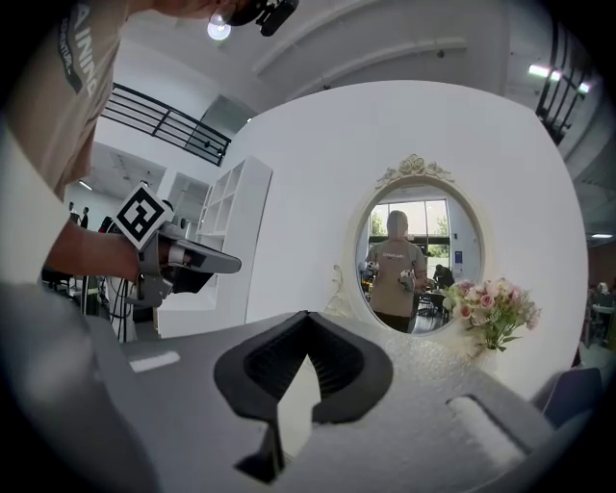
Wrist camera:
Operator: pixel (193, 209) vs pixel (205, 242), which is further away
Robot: Pixel (193, 209).
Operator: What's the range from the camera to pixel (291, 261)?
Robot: 78.4 cm.
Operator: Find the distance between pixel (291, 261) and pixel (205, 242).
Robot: 105.6 cm.
